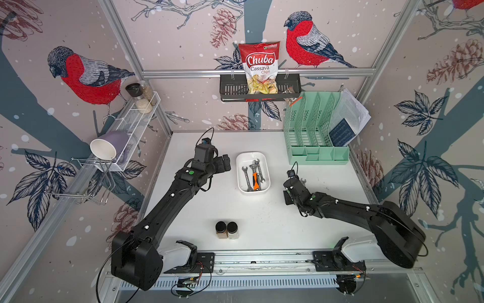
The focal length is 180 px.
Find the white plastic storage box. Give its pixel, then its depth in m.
(244, 159), 1.062 m
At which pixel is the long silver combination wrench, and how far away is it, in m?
(250, 188), 0.960 m
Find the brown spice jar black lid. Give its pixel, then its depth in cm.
(221, 226), 75.0 cm
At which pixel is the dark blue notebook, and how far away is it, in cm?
(342, 132), 104.1 cm
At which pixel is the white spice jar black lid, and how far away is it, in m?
(233, 232), 0.740 m
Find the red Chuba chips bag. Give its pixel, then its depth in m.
(262, 74), 0.857 m
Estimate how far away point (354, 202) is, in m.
0.546
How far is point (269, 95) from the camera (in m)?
0.908
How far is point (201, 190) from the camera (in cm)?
65.1
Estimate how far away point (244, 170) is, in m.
1.038
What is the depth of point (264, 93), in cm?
88.3
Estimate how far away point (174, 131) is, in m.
1.265
